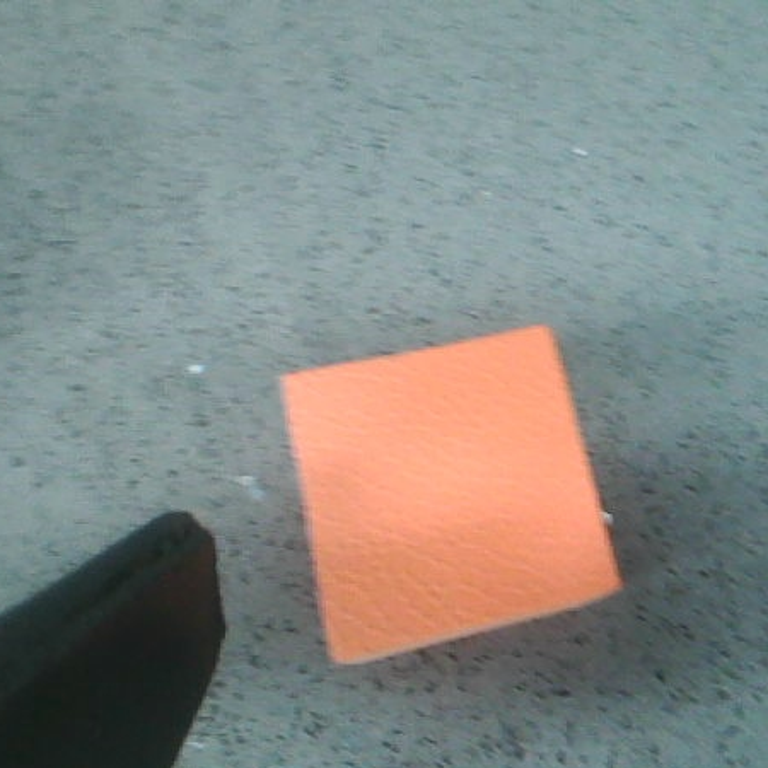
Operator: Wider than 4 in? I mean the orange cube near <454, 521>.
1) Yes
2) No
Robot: 2) No
